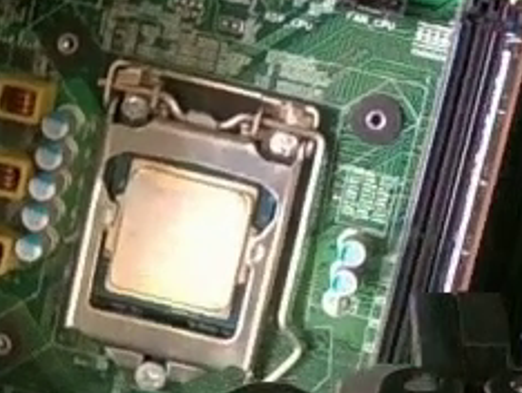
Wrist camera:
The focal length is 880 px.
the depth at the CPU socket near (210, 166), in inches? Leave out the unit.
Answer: 8.1
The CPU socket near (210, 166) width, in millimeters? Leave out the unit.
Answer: 51
